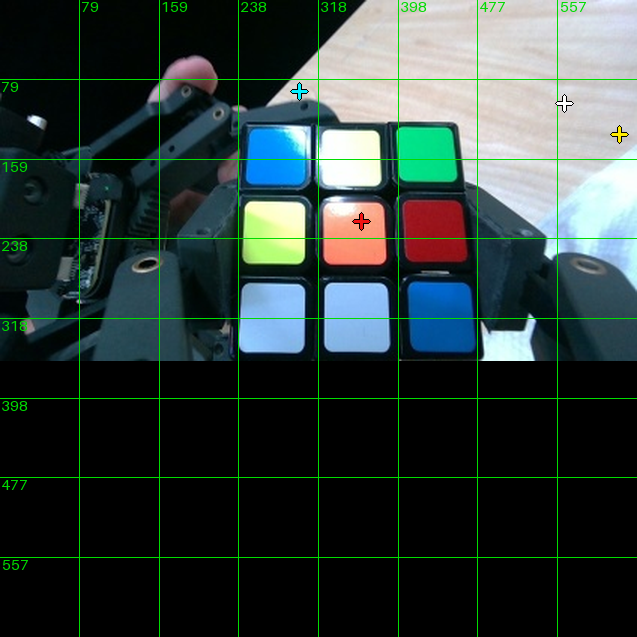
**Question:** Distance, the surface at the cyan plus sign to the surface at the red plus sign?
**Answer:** Looks like 38.0 centimeters.

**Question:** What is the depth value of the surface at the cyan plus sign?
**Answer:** Depth: 43.9 centimeters.

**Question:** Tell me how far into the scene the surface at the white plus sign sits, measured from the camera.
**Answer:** About 22.3 centimeters from the camera.

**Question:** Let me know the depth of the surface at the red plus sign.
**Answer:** Approximately 8.4 centimeters.

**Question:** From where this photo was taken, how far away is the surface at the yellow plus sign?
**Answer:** The surface at the yellow plus sign sits about 19.2 centimeters away.

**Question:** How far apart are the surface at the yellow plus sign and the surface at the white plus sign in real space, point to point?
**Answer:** Approximately 4.1 centimeters.

